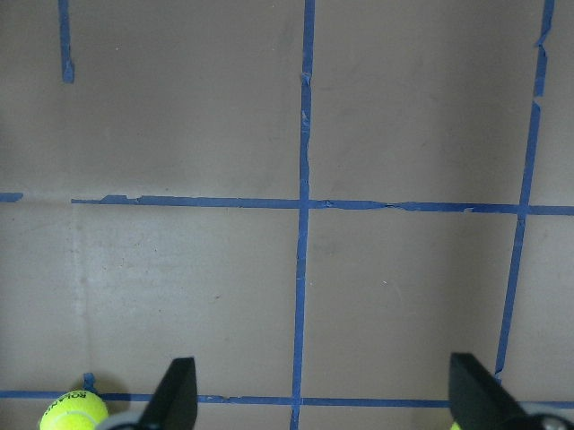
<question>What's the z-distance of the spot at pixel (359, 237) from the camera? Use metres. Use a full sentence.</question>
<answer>The depth at the spot at pixel (359, 237) is 0.452 m.</answer>
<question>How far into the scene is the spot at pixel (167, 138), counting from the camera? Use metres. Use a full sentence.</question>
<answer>The spot at pixel (167, 138) lies at roughly 0.430 m from the camera.</answer>
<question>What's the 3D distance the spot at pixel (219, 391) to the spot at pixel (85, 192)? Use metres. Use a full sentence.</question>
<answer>The straight-line distance between the spot at pixel (219, 391) and the spot at pixel (85, 192) is 0.273 m.</answer>
